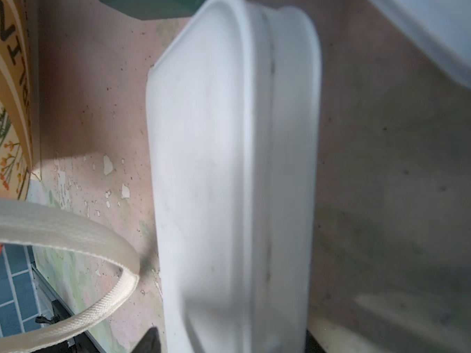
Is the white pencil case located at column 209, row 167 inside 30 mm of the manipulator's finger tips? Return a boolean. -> False
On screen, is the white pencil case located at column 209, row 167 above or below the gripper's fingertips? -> Above
